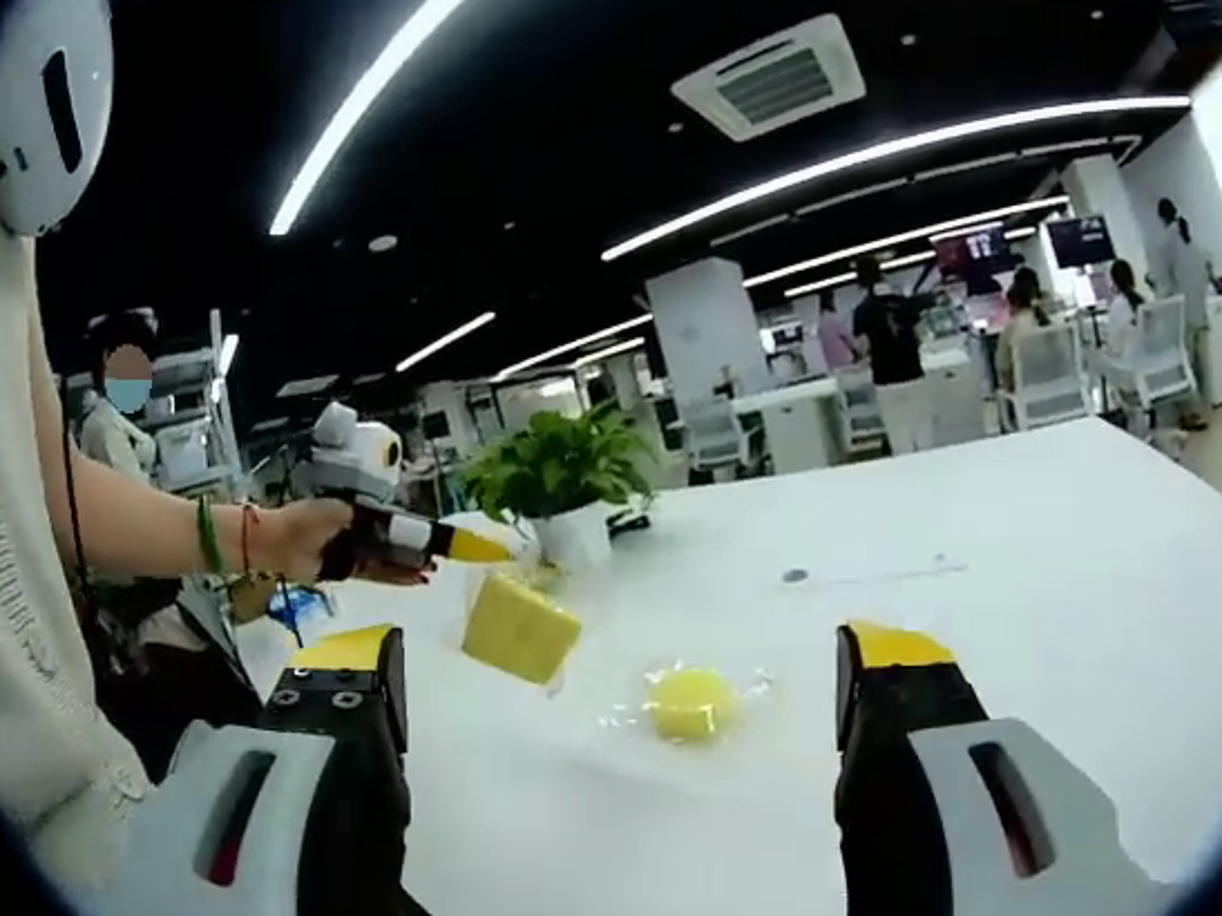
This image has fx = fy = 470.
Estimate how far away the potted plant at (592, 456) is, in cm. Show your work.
Actual span ≈ 27.5 cm
Opposite edges: (530, 519), (628, 421)
Apparent span = √((628 − 530)² + (519 − 421)²) = 139 px
Distance = focal length × actual span / apparent span = 470 × 27.5 / 139 = 93.0 cm
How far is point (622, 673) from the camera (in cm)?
49.8
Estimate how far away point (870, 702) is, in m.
0.063
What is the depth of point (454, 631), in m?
0.722
